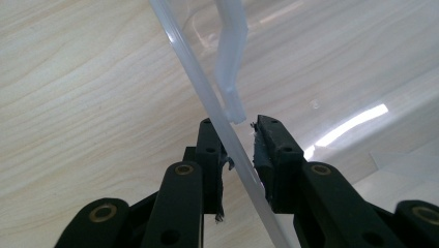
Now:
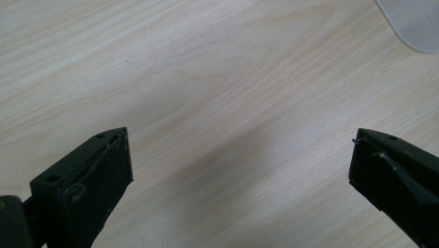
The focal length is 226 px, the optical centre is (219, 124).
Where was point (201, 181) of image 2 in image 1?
out of view
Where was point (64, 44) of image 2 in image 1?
[0, 178]
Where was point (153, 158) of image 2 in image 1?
out of view
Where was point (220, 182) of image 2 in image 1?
out of view
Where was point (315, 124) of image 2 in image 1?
out of view
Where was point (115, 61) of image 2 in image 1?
[45, 194]
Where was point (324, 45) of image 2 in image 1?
[237, 183]
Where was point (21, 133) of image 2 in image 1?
out of view
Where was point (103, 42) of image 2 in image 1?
[35, 177]
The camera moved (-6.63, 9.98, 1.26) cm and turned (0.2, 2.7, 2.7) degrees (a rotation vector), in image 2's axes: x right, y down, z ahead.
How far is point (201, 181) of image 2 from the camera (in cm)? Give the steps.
Same point in image 1: out of view, so can't triangulate
Estimated depth: about 14.5 cm
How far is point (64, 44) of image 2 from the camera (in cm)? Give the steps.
Same point in image 1: (0, 178)
Lens distortion: small
Without the rotation = (0, 178) rotated by (-0.2, -2.7, -2.7) degrees = (-19, 193)
Parallax in y = 193 - 44 = 149 px
Pixels from centre = 193 - 124 = 69 px
Depth = (focal length * move down - pixels from centre * move ahead) / parallax = (226 * 9.98 - 69 * 1.26) / 149 = (2255.48 - 86.94) / 149 = 2168.54 / 149 = 14.6 cm
